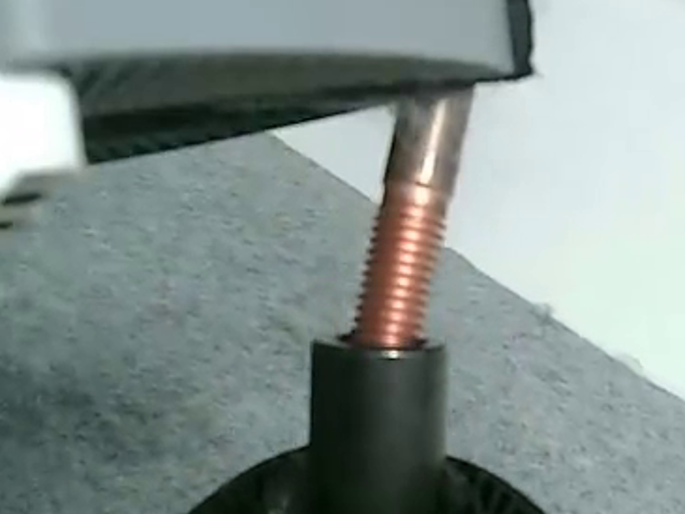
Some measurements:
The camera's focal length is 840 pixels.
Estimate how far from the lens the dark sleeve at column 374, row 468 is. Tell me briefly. I'd estimate 113 millimetres.
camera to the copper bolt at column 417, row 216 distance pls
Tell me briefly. Around 121 millimetres.
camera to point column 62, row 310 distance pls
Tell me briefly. Close to 380 millimetres.
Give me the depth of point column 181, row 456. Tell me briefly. Point column 181, row 456 sits about 316 millimetres away.
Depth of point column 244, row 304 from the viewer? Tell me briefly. Close to 426 millimetres.
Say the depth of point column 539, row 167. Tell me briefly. Maybe 517 millimetres.
